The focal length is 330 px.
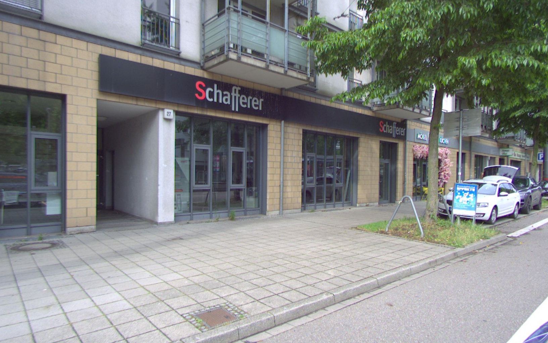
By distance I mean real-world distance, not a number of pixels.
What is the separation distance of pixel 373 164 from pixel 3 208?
13487 mm

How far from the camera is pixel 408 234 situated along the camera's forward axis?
323 inches

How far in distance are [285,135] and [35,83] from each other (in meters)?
7.19

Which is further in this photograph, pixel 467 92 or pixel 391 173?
pixel 391 173

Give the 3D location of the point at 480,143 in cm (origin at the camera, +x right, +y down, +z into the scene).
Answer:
(1503, -197, 2478)

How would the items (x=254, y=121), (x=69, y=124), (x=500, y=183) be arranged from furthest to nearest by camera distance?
(x=500, y=183) → (x=254, y=121) → (x=69, y=124)

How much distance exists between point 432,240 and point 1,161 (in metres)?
11.1

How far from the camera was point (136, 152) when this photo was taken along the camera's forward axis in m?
9.87

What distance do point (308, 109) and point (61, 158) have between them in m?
7.88

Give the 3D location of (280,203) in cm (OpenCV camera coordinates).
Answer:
(22, 104, 1137)

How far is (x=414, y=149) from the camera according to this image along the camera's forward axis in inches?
707

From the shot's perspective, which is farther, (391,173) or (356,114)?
(391,173)

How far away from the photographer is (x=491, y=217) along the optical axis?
11.5m

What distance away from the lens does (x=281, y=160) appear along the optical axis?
11.4 metres

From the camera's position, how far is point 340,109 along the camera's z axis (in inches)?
524

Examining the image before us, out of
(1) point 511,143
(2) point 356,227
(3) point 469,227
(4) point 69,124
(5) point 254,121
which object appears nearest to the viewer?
(4) point 69,124

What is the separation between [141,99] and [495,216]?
11792mm

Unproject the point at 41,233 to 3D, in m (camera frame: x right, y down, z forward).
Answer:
(-4.74, 1.22, 6.62)

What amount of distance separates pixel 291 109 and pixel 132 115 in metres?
5.10

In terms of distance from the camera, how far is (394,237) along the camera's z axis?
786cm

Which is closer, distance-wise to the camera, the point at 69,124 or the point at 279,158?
the point at 69,124

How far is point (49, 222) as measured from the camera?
7.27m

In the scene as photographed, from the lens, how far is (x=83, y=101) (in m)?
7.38
